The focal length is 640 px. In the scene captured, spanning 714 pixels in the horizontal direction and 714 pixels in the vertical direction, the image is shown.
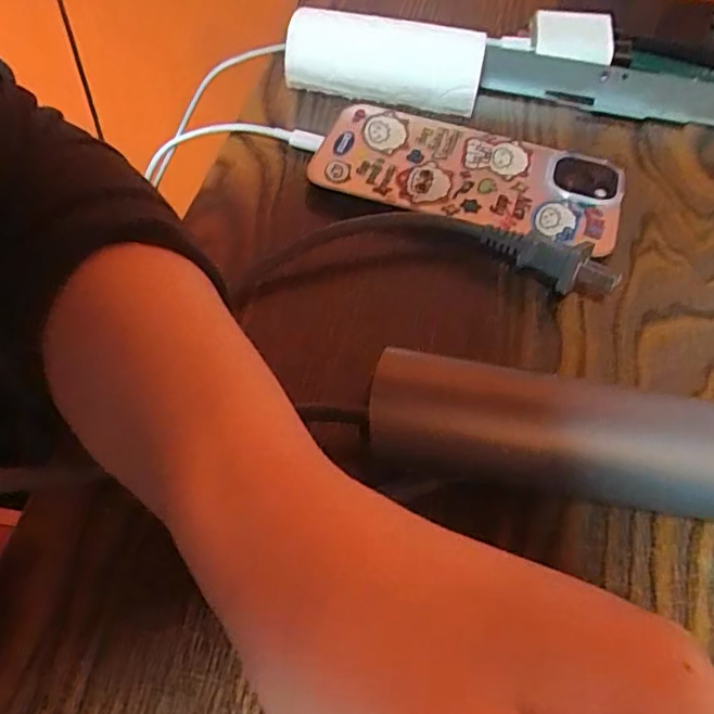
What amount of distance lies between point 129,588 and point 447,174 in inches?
8.27

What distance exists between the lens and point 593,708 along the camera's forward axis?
99 mm

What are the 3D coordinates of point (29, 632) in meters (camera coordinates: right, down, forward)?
(-0.096, 0.080, 0.186)

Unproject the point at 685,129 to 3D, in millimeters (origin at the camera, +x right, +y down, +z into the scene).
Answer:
(169, -117, 327)

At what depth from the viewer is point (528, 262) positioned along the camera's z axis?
10.00 inches

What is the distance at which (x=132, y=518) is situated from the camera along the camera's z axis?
20.2 cm

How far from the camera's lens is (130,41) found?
0.500m

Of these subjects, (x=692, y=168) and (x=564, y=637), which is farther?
(x=692, y=168)

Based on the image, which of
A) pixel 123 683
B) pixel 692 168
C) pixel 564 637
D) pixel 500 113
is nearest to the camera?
pixel 564 637

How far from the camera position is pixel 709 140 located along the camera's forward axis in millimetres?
322

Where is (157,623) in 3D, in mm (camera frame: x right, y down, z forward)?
(-59, 79, 189)

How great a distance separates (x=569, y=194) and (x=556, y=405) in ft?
0.420

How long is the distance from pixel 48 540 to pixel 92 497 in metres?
0.018

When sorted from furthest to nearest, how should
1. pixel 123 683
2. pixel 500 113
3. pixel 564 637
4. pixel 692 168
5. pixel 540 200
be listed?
pixel 500 113 > pixel 692 168 > pixel 540 200 > pixel 123 683 > pixel 564 637

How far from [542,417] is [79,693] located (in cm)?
15.3

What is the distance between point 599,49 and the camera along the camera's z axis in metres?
0.335

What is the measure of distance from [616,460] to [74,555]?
0.168 m

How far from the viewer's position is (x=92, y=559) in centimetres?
19.7

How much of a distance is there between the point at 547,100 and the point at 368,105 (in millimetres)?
96

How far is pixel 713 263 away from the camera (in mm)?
280

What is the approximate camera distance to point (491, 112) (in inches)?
13.38

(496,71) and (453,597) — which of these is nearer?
(453,597)

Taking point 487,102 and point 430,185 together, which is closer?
point 430,185
